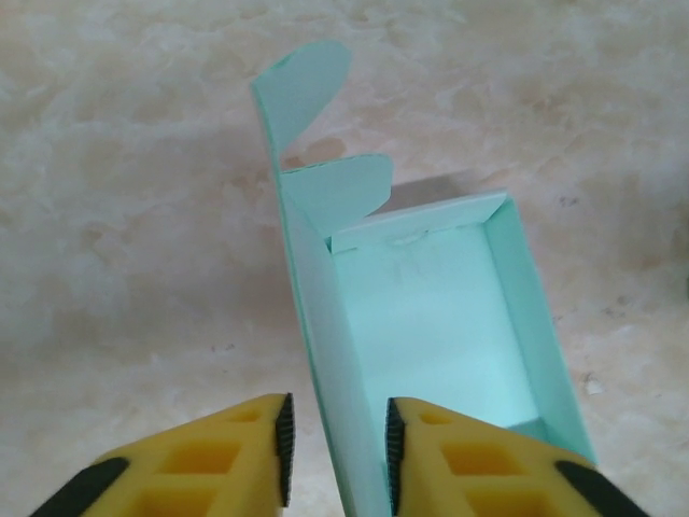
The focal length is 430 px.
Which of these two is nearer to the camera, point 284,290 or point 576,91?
point 284,290

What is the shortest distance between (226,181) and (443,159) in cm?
14.0

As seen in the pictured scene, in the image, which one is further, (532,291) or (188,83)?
(188,83)

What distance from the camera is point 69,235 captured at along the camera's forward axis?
25.8cm

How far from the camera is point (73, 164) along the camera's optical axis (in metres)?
0.27

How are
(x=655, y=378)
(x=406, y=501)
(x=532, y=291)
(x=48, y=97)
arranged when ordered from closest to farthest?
(x=406, y=501) → (x=532, y=291) → (x=655, y=378) → (x=48, y=97)

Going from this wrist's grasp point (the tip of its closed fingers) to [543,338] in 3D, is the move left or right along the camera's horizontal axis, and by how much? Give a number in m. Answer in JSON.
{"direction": "right", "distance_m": 0.112}

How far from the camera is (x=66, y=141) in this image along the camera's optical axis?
0.882 feet

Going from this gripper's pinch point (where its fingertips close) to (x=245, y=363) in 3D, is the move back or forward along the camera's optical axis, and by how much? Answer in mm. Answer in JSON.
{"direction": "forward", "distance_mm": 154}

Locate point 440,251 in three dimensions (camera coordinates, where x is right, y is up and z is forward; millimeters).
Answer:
(64, 7, 262)

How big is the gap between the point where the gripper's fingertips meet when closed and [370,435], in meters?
0.14

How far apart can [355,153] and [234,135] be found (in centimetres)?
8.0

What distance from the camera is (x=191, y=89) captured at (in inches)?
10.94

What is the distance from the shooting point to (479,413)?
0.24 m

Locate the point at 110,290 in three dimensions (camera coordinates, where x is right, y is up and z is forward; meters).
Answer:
(-0.137, -0.017, 0.253)

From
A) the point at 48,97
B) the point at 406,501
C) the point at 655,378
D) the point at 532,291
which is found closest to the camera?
the point at 406,501

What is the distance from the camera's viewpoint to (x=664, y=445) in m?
0.25

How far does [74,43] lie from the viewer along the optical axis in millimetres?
281

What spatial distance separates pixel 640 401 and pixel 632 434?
20mm

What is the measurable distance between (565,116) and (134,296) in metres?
0.30

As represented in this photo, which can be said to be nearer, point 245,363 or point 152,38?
point 245,363

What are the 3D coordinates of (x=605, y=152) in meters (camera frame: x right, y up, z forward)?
(0.179, 0.073, 0.279)

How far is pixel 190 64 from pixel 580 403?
32.6 cm

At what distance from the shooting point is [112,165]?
267 mm

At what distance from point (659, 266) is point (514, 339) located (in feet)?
0.35

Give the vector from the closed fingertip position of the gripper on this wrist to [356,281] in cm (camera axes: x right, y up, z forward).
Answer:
(1.1, 2.2, 16.3)

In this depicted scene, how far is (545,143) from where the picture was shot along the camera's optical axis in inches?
10.98
